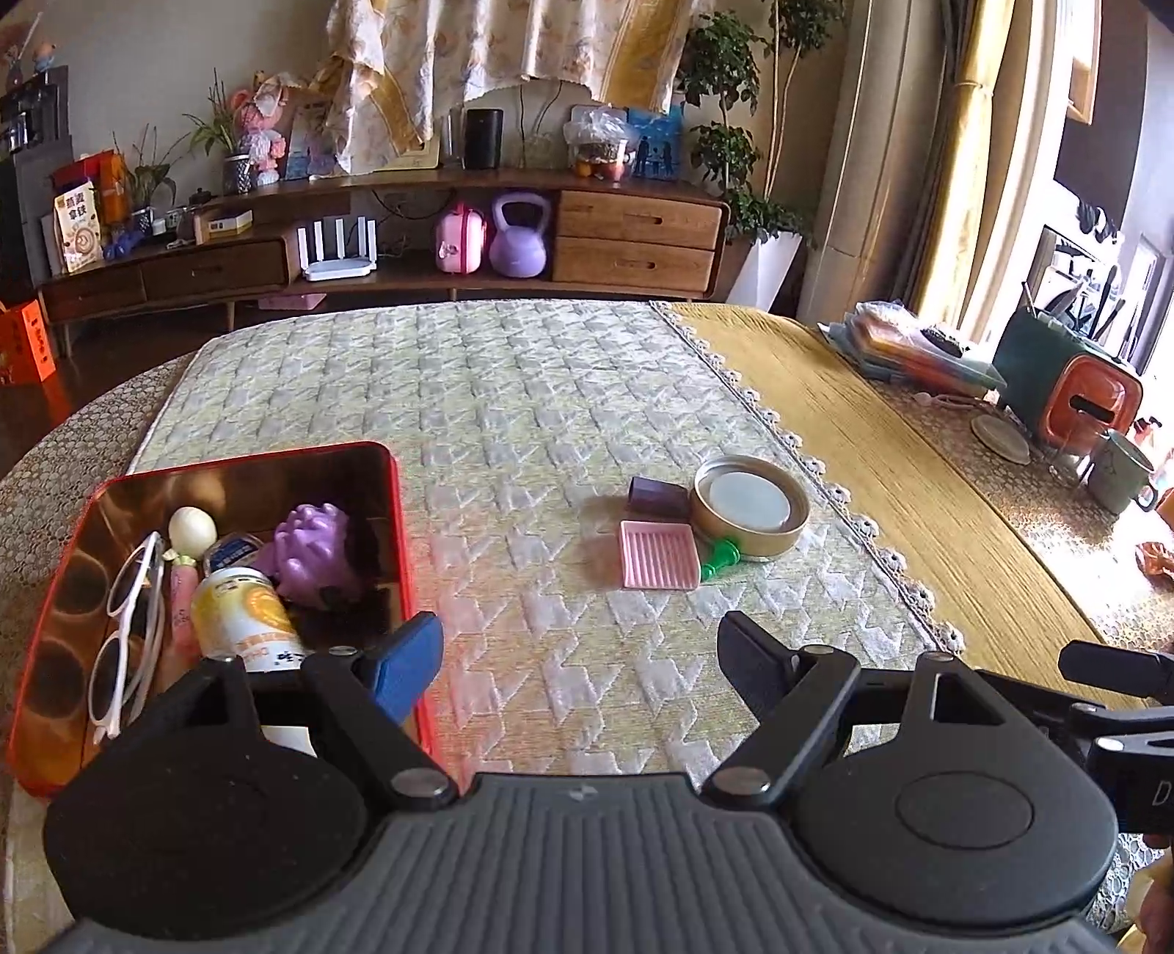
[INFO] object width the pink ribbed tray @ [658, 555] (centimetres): 4.4
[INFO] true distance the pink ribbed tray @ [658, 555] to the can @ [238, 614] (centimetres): 21.8
